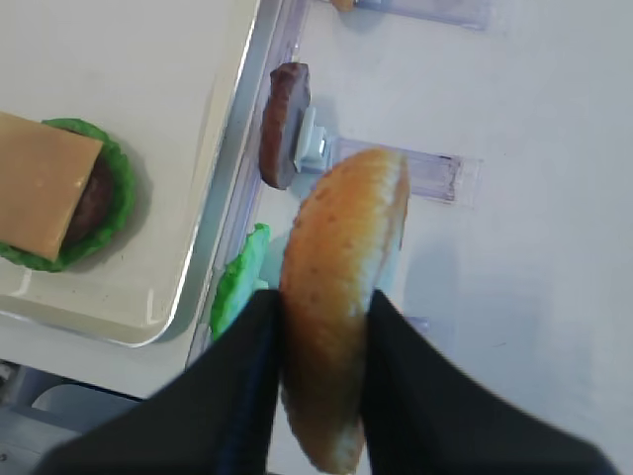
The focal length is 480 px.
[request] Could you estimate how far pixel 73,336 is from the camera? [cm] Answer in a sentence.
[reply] From where the picture was taken, pixel 73,336 is about 37.2 centimetres away.
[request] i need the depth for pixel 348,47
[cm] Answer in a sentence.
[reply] The z-distance from the camera to pixel 348,47 is 39.6 centimetres.
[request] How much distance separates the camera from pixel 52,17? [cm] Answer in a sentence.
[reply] The camera sees pixel 52,17 at a depth of 41.9 centimetres.
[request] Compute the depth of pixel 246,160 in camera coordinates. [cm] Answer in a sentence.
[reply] In camera coordinates, pixel 246,160 has a depth of 38.5 centimetres.
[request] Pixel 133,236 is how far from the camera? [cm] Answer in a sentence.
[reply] The distance between the camera and pixel 133,236 comes out to 38.1 centimetres.
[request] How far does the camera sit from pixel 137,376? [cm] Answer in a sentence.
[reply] Pixel 137,376 sits 36.3 centimetres from the camera.
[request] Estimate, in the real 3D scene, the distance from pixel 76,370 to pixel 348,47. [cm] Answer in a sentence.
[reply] Between pixel 76,370 and pixel 348,47, the distance is 33.0 centimetres.
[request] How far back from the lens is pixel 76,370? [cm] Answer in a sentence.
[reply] Seen from the camera, pixel 76,370 lies at a depth of 36.8 centimetres.
